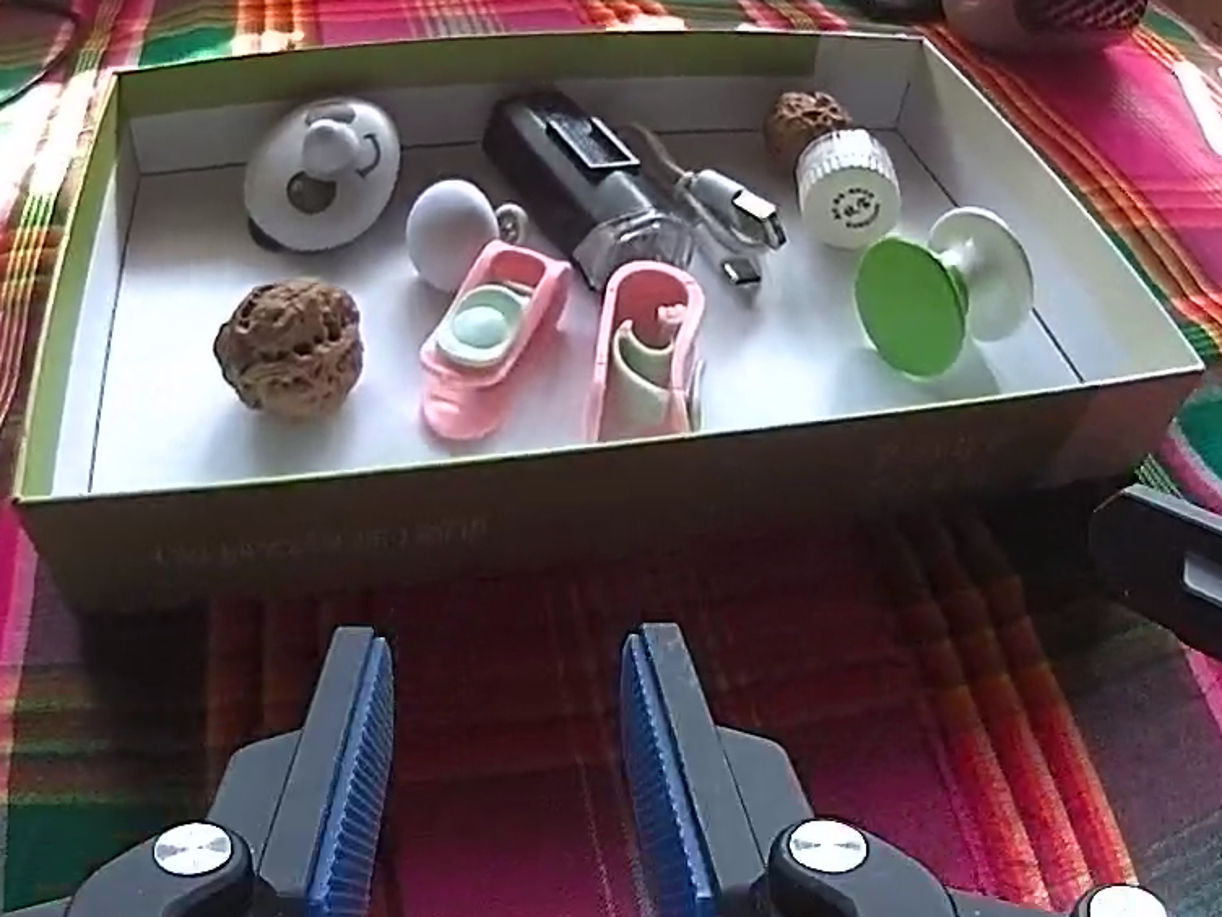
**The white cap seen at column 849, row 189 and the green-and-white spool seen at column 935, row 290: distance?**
Best guess: 4.8 cm.

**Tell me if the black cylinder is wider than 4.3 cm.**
no

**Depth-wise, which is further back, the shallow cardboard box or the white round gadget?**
The white round gadget is deeper.

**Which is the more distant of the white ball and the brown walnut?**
It's the white ball.

